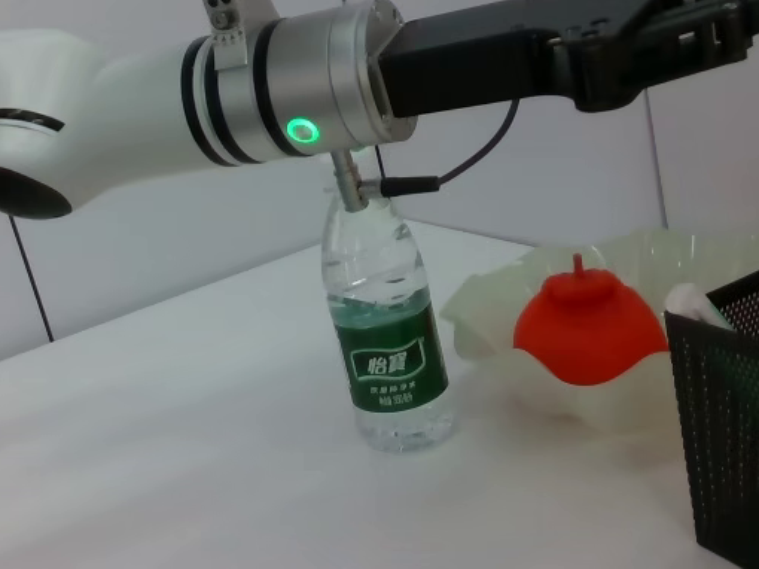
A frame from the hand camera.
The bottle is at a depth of 49.9 cm.
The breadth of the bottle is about 5.5 cm.
